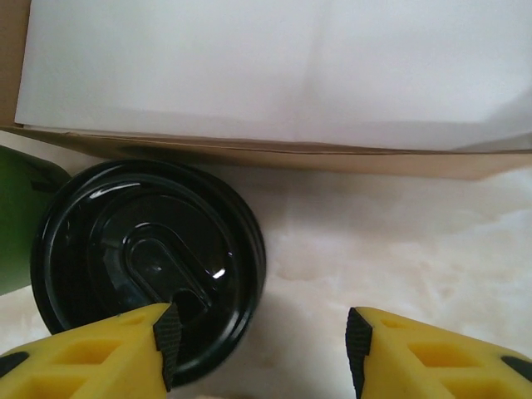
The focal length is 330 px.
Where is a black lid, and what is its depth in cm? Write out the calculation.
Pixel: (139, 233)
Edge pixels: (45, 216), (254, 307)
Span in the image = √((254 − 45)² + (307 − 216)²) = 228 px
Physical span ≈ 9.3 cm
Depth = focal length × physical span ÷ span in the image = 330 × 9.3 ÷ 228 = 13.5 cm
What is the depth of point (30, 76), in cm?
13.8
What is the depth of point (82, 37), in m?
0.137
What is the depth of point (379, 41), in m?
0.111
